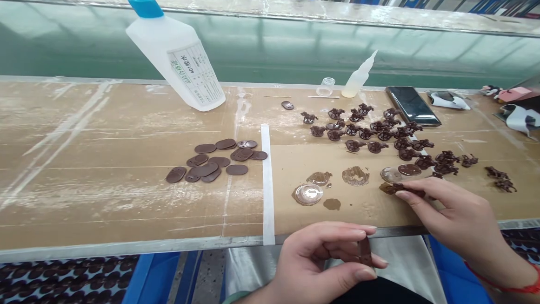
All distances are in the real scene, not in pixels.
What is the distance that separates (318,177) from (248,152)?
0.13m

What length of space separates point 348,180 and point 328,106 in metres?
0.23

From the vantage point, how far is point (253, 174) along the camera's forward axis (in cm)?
24.4

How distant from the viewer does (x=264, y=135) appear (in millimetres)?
290

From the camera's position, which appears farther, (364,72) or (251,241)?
(364,72)

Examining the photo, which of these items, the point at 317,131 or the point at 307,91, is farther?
the point at 307,91

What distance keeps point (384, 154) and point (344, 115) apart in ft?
0.46

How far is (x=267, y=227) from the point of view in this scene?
19.9cm

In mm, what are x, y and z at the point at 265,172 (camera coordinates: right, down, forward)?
(-7, 44, 244)

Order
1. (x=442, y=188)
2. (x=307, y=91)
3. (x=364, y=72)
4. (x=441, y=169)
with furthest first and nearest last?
(x=307, y=91)
(x=364, y=72)
(x=441, y=169)
(x=442, y=188)

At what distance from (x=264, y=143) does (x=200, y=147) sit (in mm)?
111

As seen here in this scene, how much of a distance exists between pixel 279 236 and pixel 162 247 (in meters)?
0.15

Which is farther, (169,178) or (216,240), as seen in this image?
(169,178)

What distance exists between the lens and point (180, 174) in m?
0.25

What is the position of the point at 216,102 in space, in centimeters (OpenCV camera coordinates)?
(-10.5, -13.3, 31.9)

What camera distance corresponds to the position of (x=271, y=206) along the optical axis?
21.3cm

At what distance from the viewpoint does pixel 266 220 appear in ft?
0.67

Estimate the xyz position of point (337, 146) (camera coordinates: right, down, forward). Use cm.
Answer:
(12.8, -1.5, 26.8)

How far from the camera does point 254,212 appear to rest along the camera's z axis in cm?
21.2

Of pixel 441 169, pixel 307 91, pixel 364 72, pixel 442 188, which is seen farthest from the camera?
pixel 307 91

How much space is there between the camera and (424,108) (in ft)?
1.02

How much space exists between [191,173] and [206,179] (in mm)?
28

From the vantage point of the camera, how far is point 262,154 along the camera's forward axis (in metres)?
0.26
